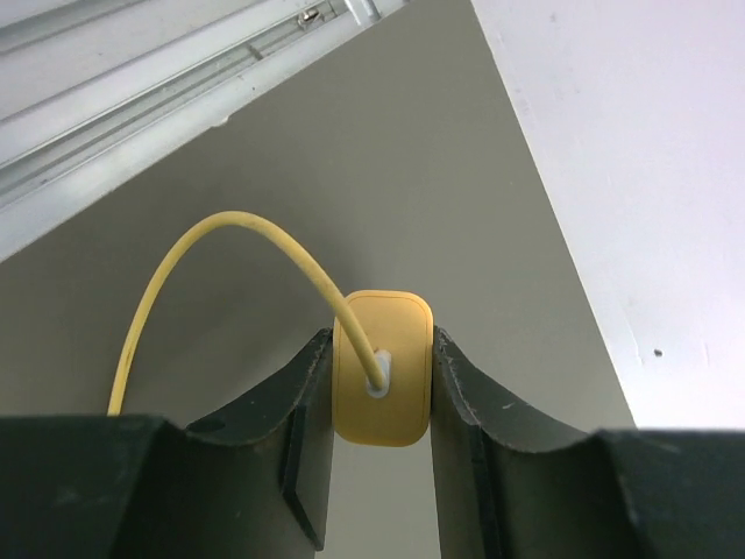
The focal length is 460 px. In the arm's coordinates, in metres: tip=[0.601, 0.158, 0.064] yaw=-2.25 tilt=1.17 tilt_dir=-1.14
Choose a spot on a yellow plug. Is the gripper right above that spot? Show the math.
Yellow plug: at (402, 338)
Spot straight below the gripper: (314, 337)
Offset right in the image ≈ -0.012 m, ignoring height (the point only appears right of the landing spot because of the viewpoint)
Offset up in the image ≈ 0.001 m
Image right, in the arm's axes = (cos(yaw), sin(yaw)) = (cos(-2.25), sin(-2.25)) = (-0.628, -0.778)
Image up, in the arm's axes = (-sin(yaw), cos(yaw)) = (0.778, -0.628)
Move = offset right × image right + offset up × image up = -0.012 × (-0.628, -0.778) + 0.001 × (0.778, -0.628) = (0.008, 0.009) m
Target = tip + move = (0.601, 0.158) + (0.008, 0.009) = (0.609, 0.167) m
Distance to move = √(0.008² + 0.009²) = 0.012 m
Lined up (within 0.02 m)? 0.012 < 0.02, so yes
